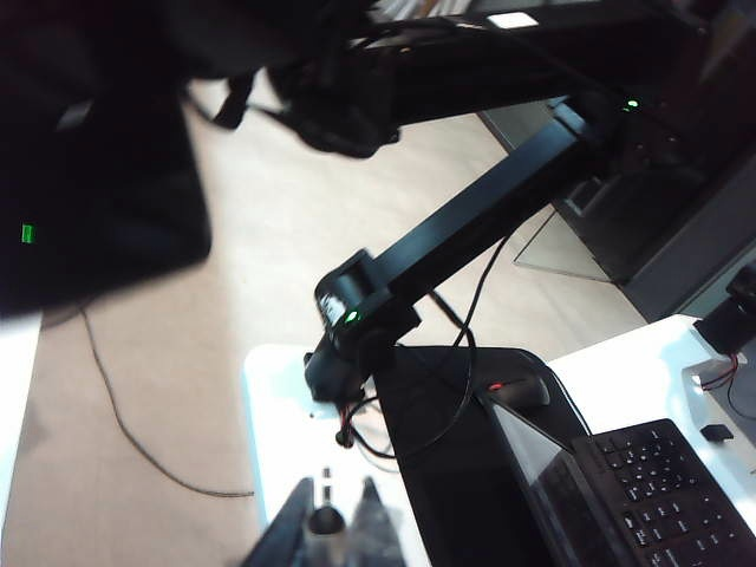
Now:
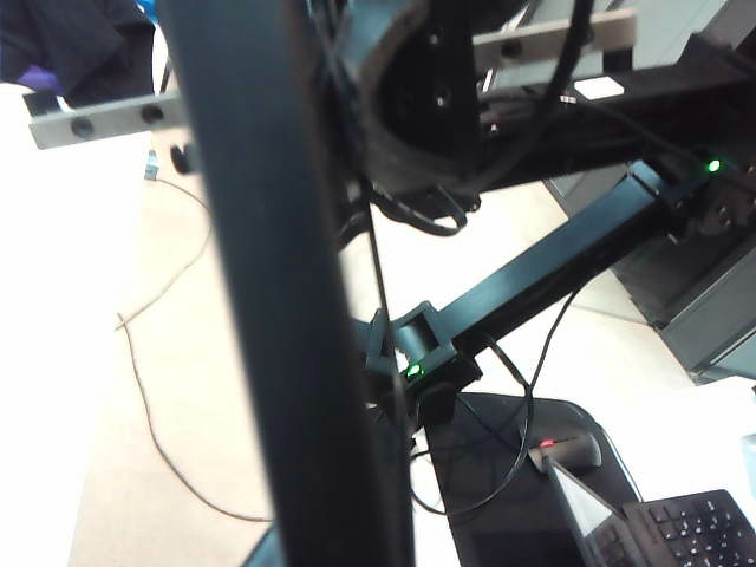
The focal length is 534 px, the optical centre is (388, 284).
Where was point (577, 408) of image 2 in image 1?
[527, 354]
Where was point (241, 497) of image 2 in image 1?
[215, 477]
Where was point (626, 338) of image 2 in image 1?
[590, 296]
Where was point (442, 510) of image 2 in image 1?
[392, 454]
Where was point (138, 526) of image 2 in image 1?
[110, 510]
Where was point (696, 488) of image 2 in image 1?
[640, 419]
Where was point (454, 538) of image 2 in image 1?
[404, 480]
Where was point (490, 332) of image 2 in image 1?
[427, 279]
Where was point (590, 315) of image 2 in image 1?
[553, 276]
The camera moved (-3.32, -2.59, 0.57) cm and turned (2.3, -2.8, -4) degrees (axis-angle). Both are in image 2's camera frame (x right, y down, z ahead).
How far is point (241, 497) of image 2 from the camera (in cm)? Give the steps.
Same point in image 1: (215, 477)
Lens distortion: small
Corrected for the turn = (215, 477) rotated by (-2.3, 2.8, 4) degrees = (227, 487)
Parallax in x = 227 - 241 = -14 px
Pixels from centre = 227 - 388 = -161 px
Depth = (focal length * move right - pixels from centre * move ahead) / parallax = (534 * (-3.32) - (-161) * 0.57) / (-14) = (-1772.88 - (-91.77)) / (-14) = -1681.11 / (-14) = 120.1 cm
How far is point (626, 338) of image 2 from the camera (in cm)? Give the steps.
Same point in image 1: (590, 296)
Lens distortion: small
Corrected for the turn = (590, 296) rotated by (-2.3, 2.8, 4) degrees = (619, 333)
Parallax in x = 619 - 626 = -7 px, too small to triangulate
Depth by eye ~ 303.0 cm
